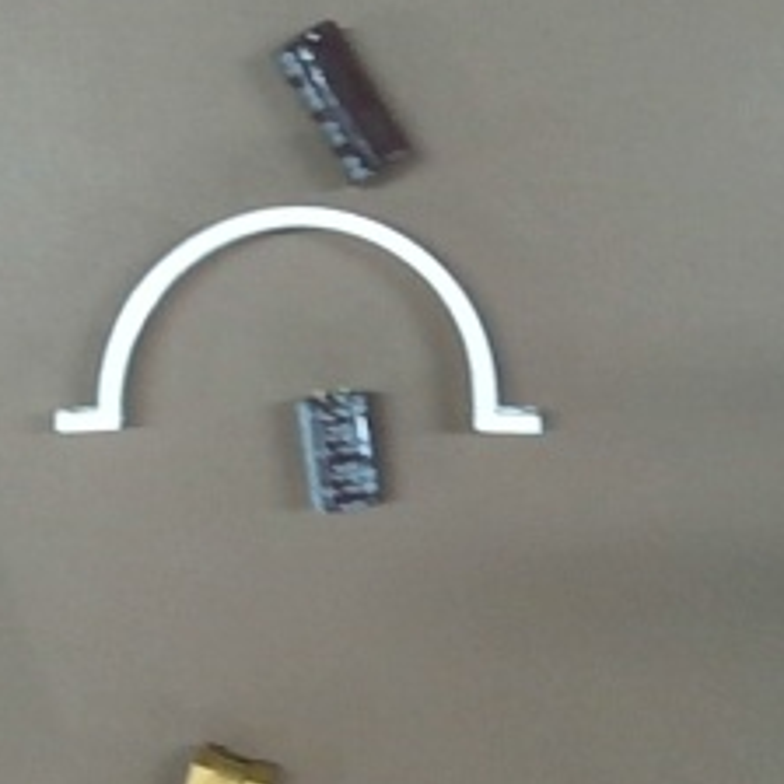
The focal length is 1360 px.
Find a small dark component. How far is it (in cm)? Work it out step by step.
Location: (323, 68)
Opposite edges: (302, 37), (387, 169)
Size in pixels = √((387 - 302)² + (169 - 37)²) = 157 px
Physical size ≈ 6.2 cm
Distance = focal length × physical size / size in pixels = 1360 × 6.2 / 157 = 53.7 cm
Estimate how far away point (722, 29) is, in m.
0.56
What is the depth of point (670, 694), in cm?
59.5
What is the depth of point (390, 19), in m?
0.56
